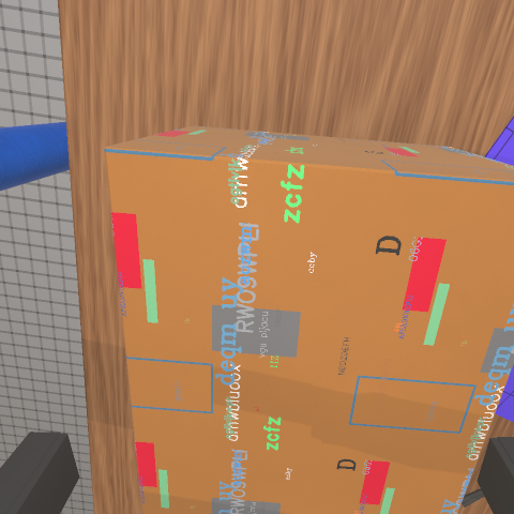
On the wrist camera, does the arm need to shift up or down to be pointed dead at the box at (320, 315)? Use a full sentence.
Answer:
In the gripper's camera frame, the direction toward the box is up.
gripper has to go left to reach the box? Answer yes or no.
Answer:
no
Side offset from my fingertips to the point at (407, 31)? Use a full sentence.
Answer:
Measured sideways from the fingers, the position of the point at (407, 31) is 6 cm right.
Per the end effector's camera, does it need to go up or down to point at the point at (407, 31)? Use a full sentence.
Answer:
To be aimed dead at the point at (407, 31), I should move in my camera view up.
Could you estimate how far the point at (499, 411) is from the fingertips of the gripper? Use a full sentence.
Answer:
The point at (499, 411) is located 23 cm from the end effector's fingertips.
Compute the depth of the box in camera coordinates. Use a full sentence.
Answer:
The z-distance from the camera to the box is 13 cm.
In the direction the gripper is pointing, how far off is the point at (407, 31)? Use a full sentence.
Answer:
Only counting the approach direction, the point at (407, 31) is forward of the fingertip plane by 14 cm.
